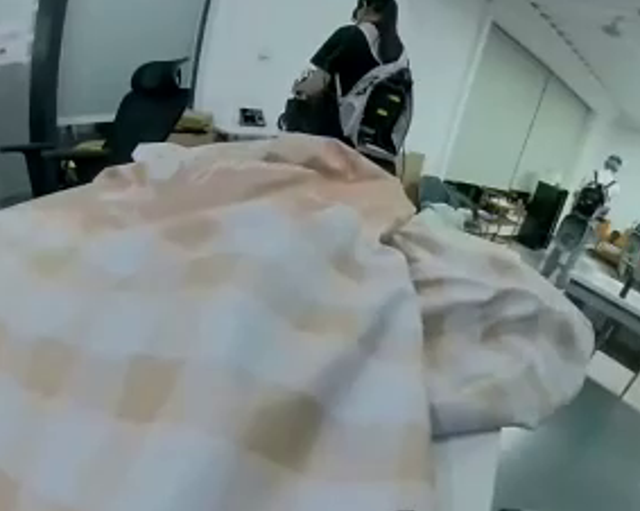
From the lens, the spot at (204, 143) is about 2.21 meters away.
The spot at (444, 71) appears at a camera distance of 3.12 meters.
Of the spot at (539, 507) and the spot at (290, 73), the shallower in depth is the spot at (539, 507).
The image puts the spot at (410, 193) at a depth of 3.34 meters.
